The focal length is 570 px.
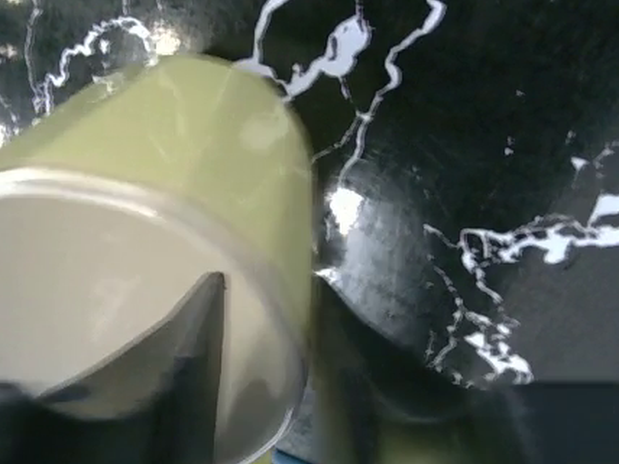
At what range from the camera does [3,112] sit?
221 mm

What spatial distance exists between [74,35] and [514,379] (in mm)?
212

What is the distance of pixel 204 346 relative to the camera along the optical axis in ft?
0.323

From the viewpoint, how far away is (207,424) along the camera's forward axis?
103 mm

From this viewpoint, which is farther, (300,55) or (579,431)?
(300,55)

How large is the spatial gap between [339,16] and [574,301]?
0.425 ft

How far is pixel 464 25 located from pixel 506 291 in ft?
0.312

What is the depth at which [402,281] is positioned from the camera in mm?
218

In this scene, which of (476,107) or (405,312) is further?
(405,312)

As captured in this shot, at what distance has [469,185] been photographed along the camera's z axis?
0.199 meters

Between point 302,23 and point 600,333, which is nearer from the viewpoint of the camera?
point 302,23

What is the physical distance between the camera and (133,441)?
5.1 cm

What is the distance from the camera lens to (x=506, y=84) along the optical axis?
0.184 meters

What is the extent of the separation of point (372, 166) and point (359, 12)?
0.053 meters

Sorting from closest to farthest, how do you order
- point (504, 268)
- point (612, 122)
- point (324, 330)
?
point (324, 330)
point (612, 122)
point (504, 268)

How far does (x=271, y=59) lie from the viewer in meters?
0.194

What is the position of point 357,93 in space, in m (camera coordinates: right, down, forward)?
(0.016, -0.048, 0.194)

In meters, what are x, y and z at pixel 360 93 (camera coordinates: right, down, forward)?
(0.017, -0.047, 0.193)

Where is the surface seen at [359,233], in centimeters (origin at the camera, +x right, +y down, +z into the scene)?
(1.8, 0.0, 21.3)

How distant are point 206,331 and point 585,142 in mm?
144

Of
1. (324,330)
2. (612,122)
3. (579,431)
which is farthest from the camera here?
(612,122)

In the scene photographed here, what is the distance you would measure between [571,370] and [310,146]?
0.422 ft

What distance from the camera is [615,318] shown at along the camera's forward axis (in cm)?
20.8
